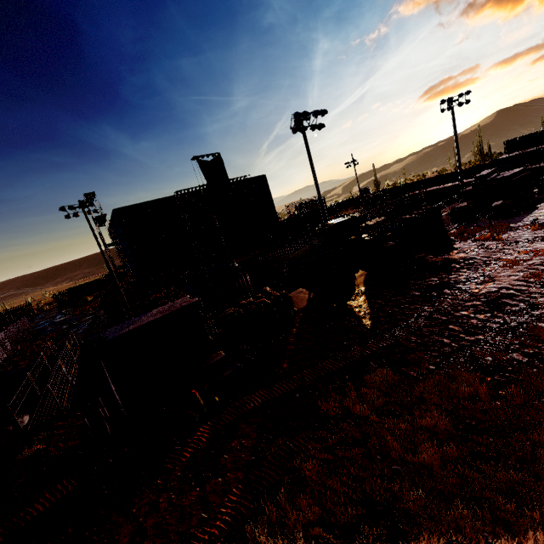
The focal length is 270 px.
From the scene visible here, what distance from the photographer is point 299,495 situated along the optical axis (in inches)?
235

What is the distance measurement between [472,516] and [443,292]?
32.1 ft

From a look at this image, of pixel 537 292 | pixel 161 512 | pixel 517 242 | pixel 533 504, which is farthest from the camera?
pixel 517 242

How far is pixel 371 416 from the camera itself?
7.27m

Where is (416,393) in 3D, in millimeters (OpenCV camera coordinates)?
(3981, 3347, 7516)

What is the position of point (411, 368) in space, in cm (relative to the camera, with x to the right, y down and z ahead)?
(446, 308, 867)

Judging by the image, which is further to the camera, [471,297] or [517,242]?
[517,242]

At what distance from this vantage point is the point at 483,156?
5925 cm

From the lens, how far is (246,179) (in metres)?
44.6

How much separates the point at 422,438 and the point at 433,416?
2.26 ft

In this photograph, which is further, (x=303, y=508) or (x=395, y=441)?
(x=395, y=441)

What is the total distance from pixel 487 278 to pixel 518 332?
5051 millimetres

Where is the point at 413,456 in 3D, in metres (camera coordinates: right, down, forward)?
(3.10, 4.05, 5.95)

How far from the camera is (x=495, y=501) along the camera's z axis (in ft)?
15.8

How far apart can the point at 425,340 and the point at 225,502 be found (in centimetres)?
802

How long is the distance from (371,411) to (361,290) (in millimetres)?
9270

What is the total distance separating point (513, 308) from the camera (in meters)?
10.1

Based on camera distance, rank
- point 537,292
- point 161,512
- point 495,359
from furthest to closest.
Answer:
point 537,292 > point 495,359 > point 161,512

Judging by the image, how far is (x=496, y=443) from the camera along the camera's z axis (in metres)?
5.80

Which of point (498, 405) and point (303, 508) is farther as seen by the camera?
point (498, 405)

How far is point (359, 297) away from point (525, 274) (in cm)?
719

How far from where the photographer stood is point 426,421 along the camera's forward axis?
656 centimetres

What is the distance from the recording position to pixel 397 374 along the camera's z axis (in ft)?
27.5
